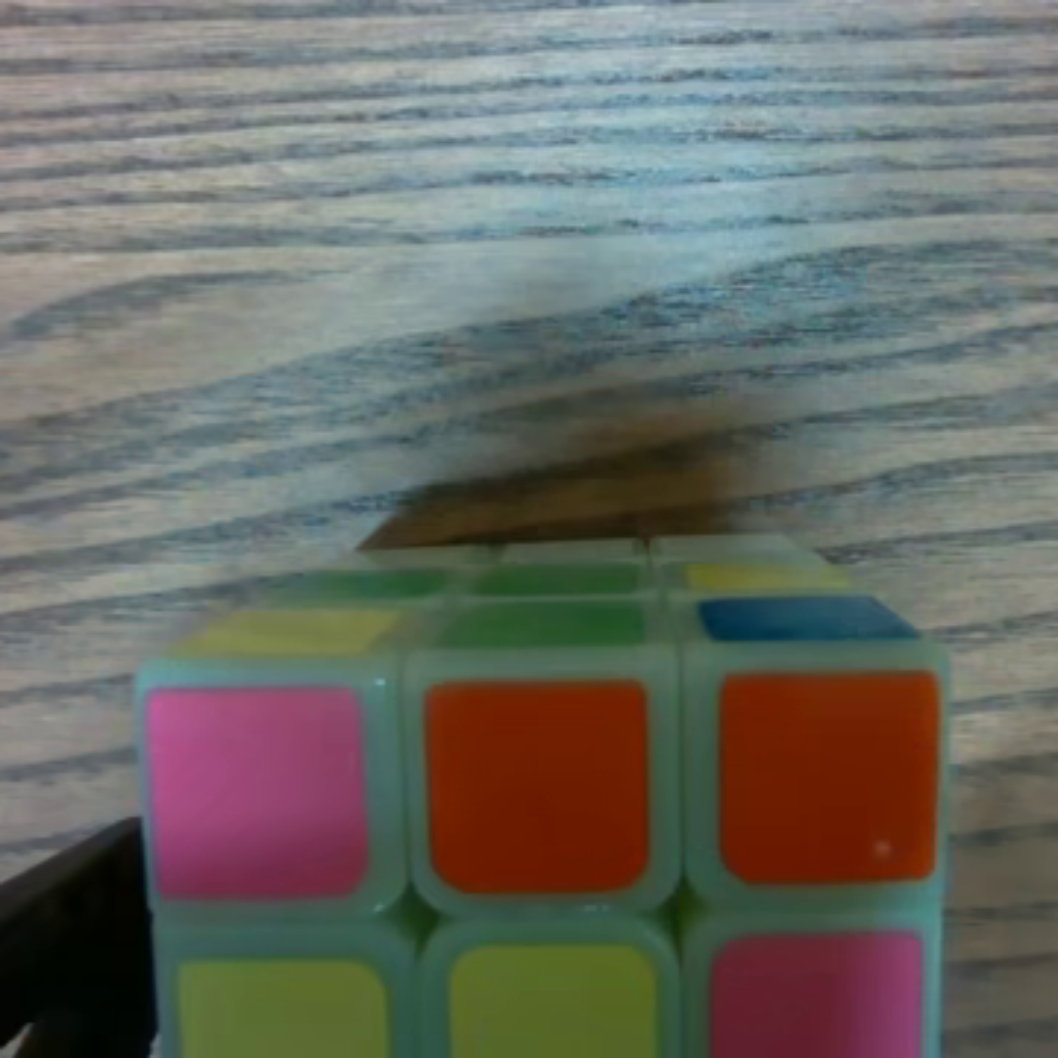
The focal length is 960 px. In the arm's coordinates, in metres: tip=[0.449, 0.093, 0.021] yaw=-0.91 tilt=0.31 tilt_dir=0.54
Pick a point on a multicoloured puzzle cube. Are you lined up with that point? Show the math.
Multicoloured puzzle cube: at (545, 768)
Where the gripper would land: (621, 875)
Error right in the picture: about -0.006 m
Error up in the picture: about 0.022 m
Picture right, in the arm's axes = (cos(yaw), sin(yaw)) = (cos(-0.91), sin(-0.91)) = (0.614, -0.790)
Picture up, in the arm's axes = (-sin(yaw), cos(yaw)) = (0.790, 0.614)
Move = error right * picture right + error up * picture up = -0.006 * (0.614, -0.790) + 0.022 * (0.790, 0.614) = (0.014, 0.018) m
New position = tip + move = (0.449, 0.093) + (0.014, 0.018) = (0.463, 0.111) m
Length of the move = sqrt(0.014^2 + 0.018^2) = 0.023 m
Lined up (within 0.02 m)? 0.023 >= 0.02, so no
